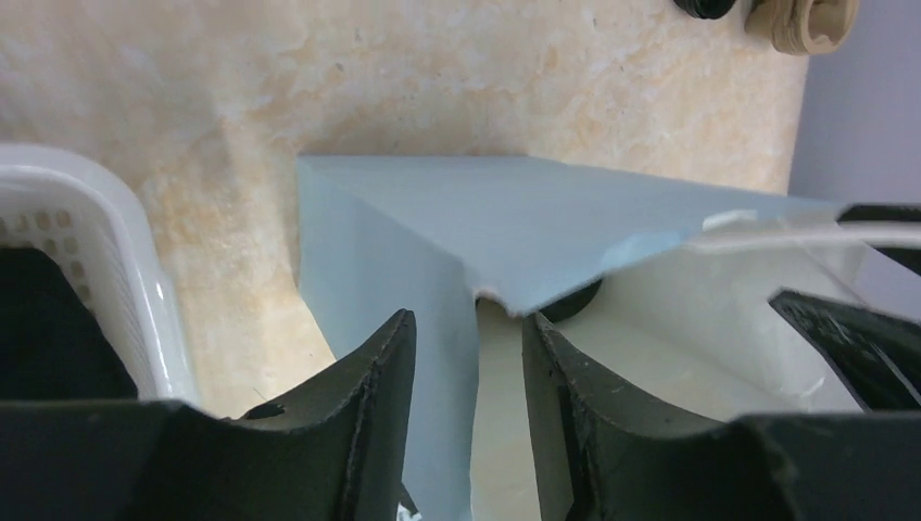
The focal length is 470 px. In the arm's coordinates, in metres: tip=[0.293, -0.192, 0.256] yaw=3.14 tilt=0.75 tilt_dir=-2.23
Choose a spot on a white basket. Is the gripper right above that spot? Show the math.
White basket: at (52, 183)
Going straight down, the gripper lands at: (309, 203)
Offset right in the image ≈ -0.123 m
Offset up in the image ≈ 0.036 m
Image right, in the arm's axes = (cos(yaw), sin(yaw)) = (cos(3.14), sin(3.14)) = (-1.000, 0.002)
Image up, in the arm's axes = (-sin(yaw), cos(yaw)) = (-0.002, -1.000)
Move = offset right · image right + offset up · image up = -0.123 · (-1.000, 0.002) + 0.036 · (-0.002, -1.000) = (0.123, -0.036) m
New position = tip + move = (0.293, -0.192) + (0.123, -0.036) = (0.416, -0.228) m
Distance to move = √(0.123² + (-0.036)²) = 0.128 m
Lined up (within 0.02 m)? 0.128 ≥ 0.02, so no
